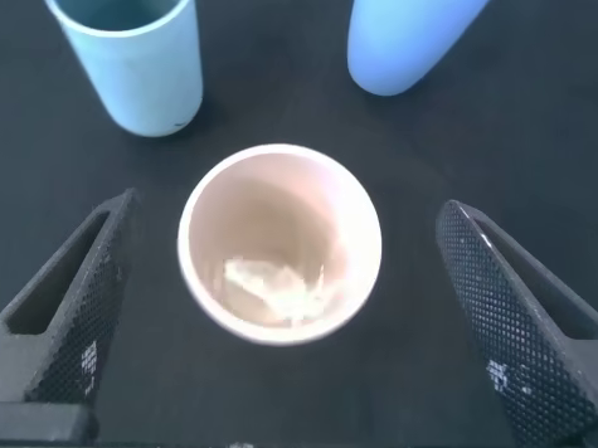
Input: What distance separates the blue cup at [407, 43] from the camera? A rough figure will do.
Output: Approximately 26 centimetres.
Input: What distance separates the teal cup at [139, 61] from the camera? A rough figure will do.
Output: Approximately 21 centimetres.
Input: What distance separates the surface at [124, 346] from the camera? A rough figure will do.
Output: Approximately 23 centimetres.
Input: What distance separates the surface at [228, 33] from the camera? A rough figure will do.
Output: Approximately 32 centimetres.
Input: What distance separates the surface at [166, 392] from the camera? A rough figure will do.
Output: Approximately 23 centimetres.
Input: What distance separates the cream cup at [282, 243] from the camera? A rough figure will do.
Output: Approximately 24 centimetres.
